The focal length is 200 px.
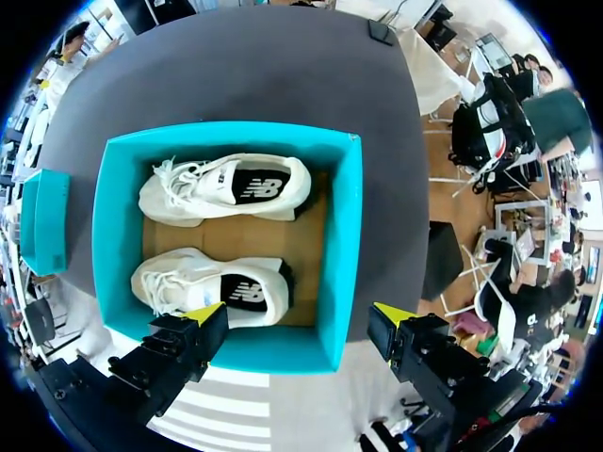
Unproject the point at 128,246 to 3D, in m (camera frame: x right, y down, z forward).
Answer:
(-0.311, 0.028, 0.262)

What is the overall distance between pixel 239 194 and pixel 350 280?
196mm

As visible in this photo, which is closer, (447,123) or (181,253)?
(181,253)

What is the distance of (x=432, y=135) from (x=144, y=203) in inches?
68.60

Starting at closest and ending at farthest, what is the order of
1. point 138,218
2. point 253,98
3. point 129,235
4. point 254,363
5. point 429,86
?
point 254,363
point 129,235
point 138,218
point 253,98
point 429,86

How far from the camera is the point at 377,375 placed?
3.993 feet

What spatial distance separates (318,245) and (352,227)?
5.32 inches

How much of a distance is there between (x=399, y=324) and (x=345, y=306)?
14.1 cm

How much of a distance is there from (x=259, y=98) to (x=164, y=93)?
25.3 centimetres

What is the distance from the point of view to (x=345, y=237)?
0.766 ft

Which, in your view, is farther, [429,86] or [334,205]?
[429,86]

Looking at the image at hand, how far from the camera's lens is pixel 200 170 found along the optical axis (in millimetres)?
226

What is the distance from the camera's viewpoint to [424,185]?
0.37 m

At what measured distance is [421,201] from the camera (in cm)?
36.9

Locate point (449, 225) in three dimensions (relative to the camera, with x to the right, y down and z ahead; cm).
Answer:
(67.2, -2.3, 71.0)

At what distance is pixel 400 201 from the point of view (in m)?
0.36

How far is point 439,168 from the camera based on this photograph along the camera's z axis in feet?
3.88

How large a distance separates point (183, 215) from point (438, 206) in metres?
1.51

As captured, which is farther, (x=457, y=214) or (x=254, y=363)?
(x=457, y=214)

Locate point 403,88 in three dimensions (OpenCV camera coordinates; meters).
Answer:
(0.270, -0.371, 0.367)

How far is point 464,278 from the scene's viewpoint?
48.65 inches

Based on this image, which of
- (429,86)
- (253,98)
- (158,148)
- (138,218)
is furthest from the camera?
(429,86)

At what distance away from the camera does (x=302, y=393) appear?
1.17 meters
